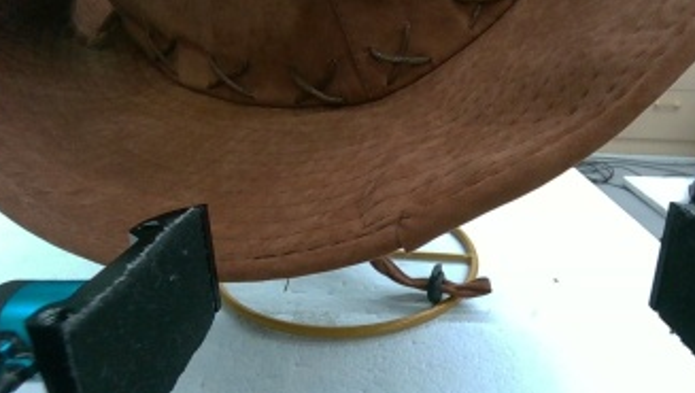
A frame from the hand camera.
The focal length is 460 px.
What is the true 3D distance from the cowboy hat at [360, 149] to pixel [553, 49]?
Estimated: 62 mm.
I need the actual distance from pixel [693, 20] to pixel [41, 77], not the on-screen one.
They're about 205 mm apart.
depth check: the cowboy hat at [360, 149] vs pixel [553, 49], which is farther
That would be the cowboy hat at [360, 149].
